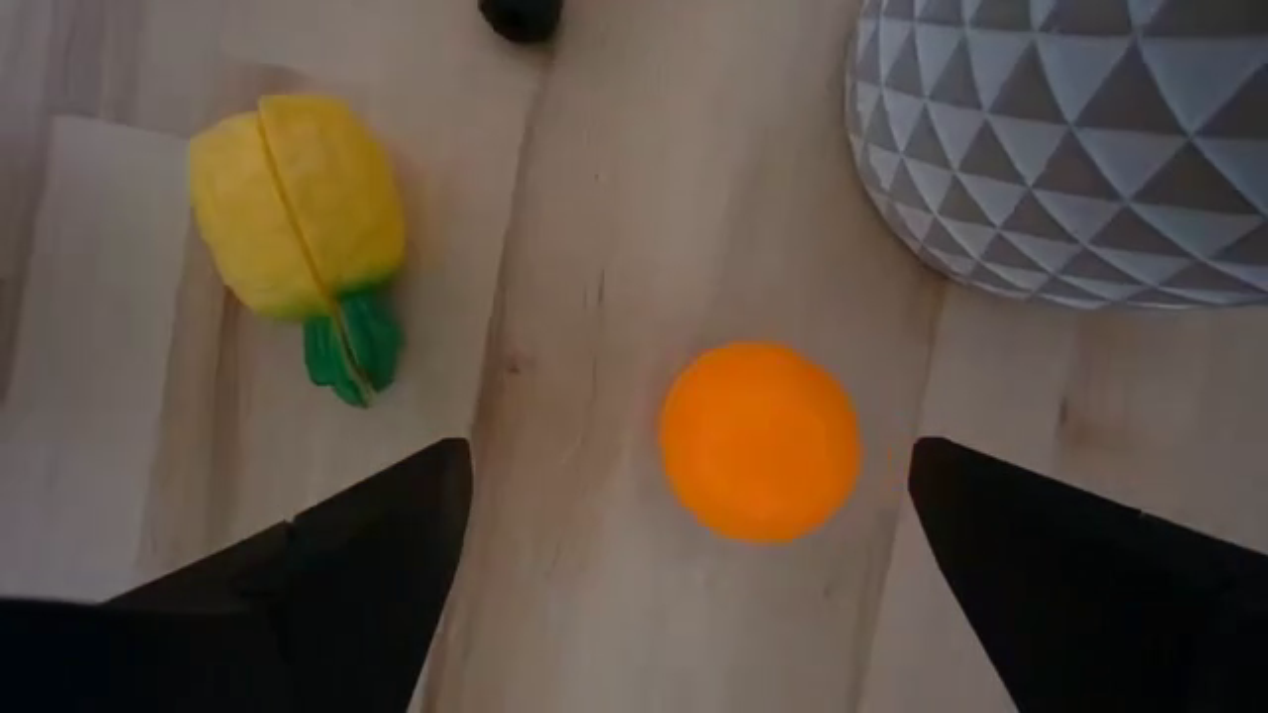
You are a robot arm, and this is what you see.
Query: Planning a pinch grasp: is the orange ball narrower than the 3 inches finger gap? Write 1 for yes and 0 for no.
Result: 1
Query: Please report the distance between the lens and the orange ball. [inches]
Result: 6.3 inches.
